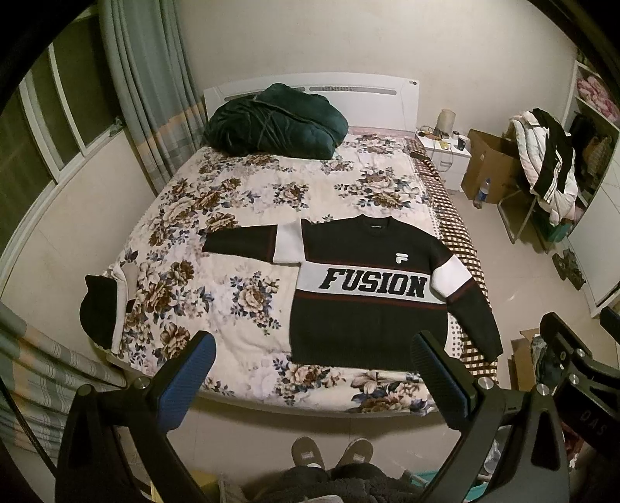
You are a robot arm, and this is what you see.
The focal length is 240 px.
### Determine whether the floral quilted bed seen at [232, 216] is positioned farther from the camera than the white headboard seen at [310, 87].
No

### What's the range from the camera to pixel [128, 146] in cm? No need to be exact. Tell me briefly.
The distance from the camera to pixel [128, 146] is 109 cm.

### Give the depth of the brown checked blanket seen at [460, 231] relative to the camera. Give it in cm. No need to be exact. Answer in a sentence.
From where the picture was taken, the brown checked blanket seen at [460, 231] is about 93 cm away.

### I need to know: is pixel [146, 204] nearer the camera than pixel [110, 322] is?
No

### how far away is the brown checked blanket seen at [460, 231] from the white headboard seen at [310, 87]
Give it in cm. No need to be exact. Answer in a sentence.
Measured point to point, the white headboard seen at [310, 87] and the brown checked blanket seen at [460, 231] are 153 cm apart.

### How far away from the viewer does pixel [311, 96] sit in cm? No need to be exact. Answer in a sentence.
In this image, the depth of pixel [311, 96] is roughly 141 cm.

### Pixel [179, 207] to the floral quilted bed seen at [232, 216], how far in cm? No need to be exact. Answer in a sentence.
In the real scene, pixel [179, 207] and the floral quilted bed seen at [232, 216] are separated by 36 cm, point to point.

